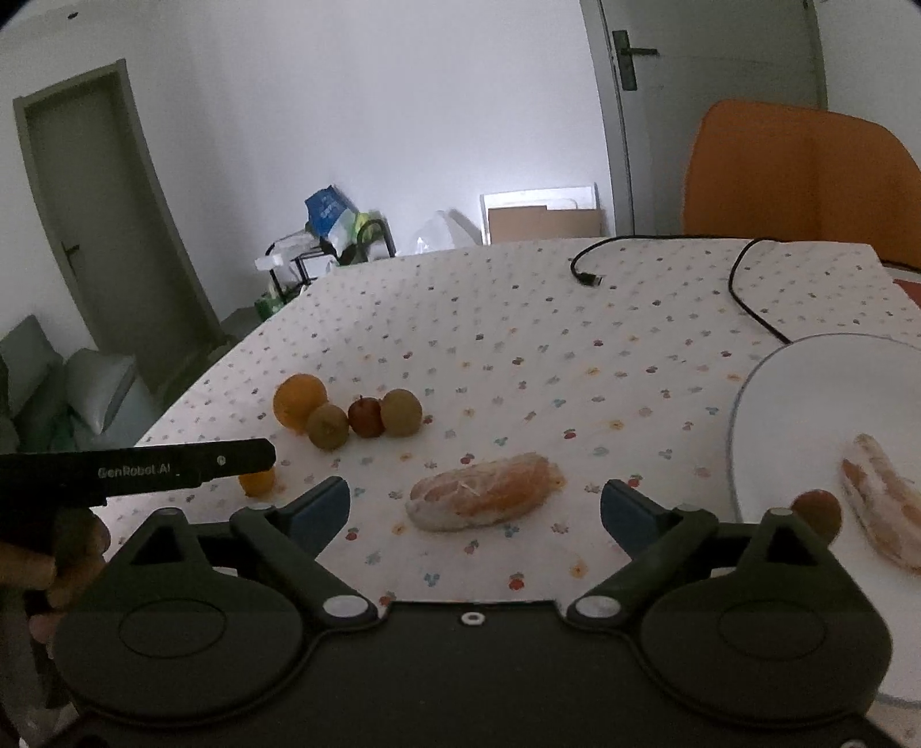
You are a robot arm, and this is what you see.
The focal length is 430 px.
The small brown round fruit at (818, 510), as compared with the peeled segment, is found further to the right in the image.
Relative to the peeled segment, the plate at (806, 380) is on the right in the image.
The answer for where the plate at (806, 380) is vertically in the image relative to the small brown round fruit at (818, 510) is up.
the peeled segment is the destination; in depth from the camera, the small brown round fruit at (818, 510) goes farther
